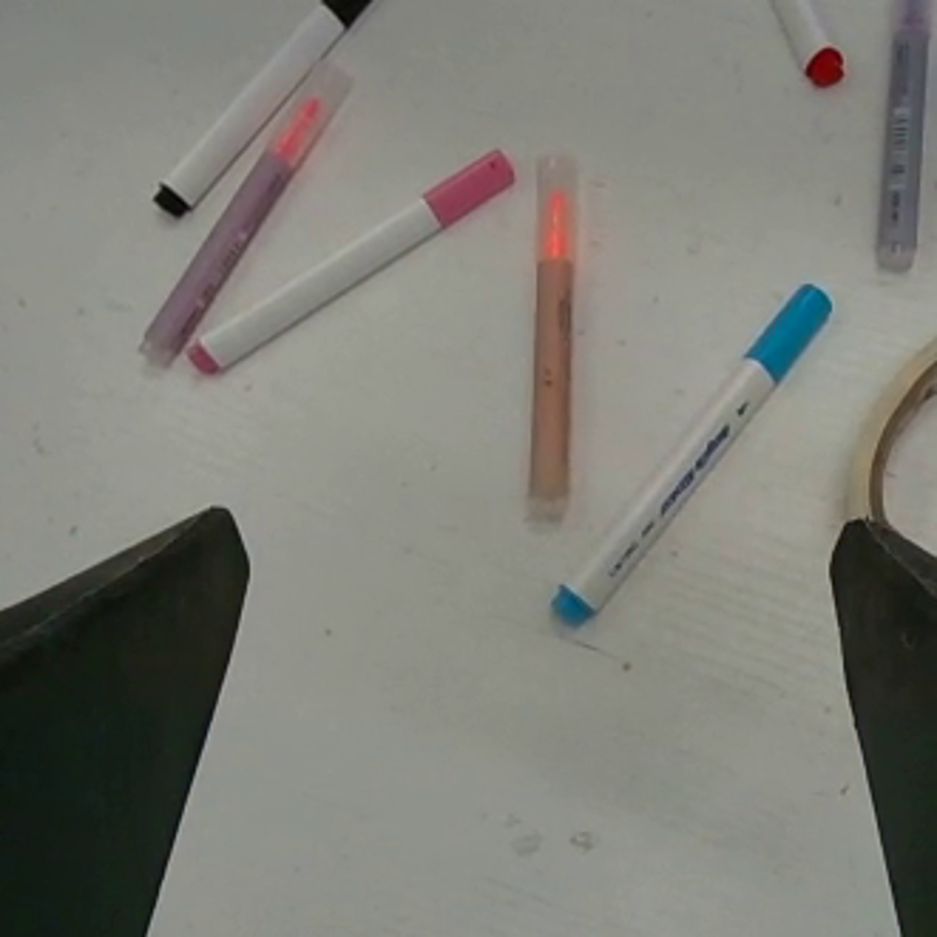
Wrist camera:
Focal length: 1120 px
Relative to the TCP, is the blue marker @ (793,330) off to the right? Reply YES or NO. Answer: YES
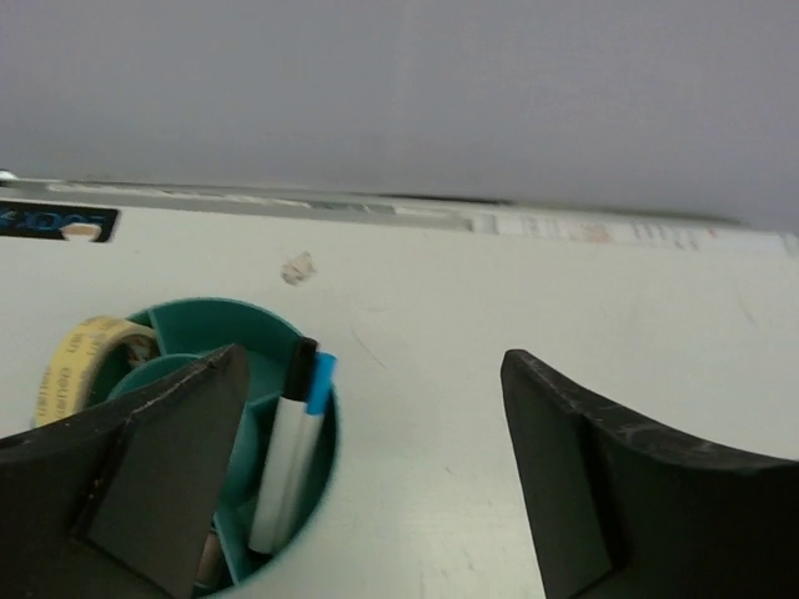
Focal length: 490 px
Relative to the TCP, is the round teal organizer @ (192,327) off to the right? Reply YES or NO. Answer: NO
